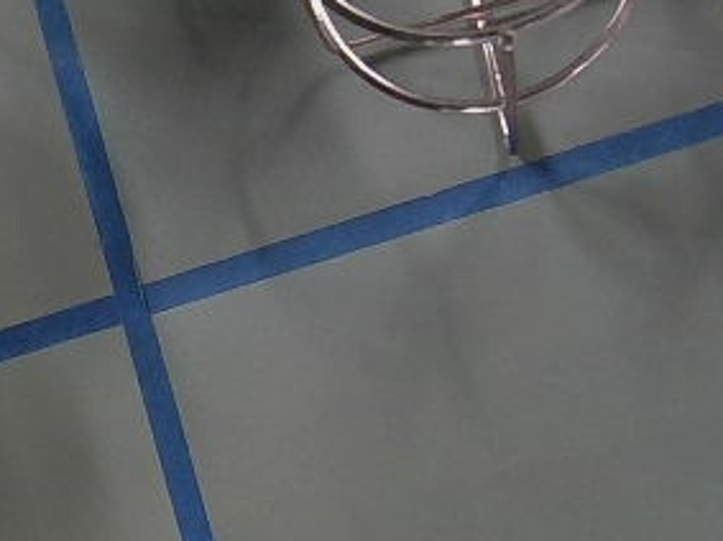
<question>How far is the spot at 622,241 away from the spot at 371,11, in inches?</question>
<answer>4.1</answer>
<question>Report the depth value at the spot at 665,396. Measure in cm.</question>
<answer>34.7</answer>
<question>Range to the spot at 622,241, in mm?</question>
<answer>354</answer>
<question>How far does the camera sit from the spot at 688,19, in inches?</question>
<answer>14.1</answer>
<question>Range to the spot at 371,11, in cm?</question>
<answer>37.3</answer>
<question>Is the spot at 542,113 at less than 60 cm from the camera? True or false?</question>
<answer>True</answer>
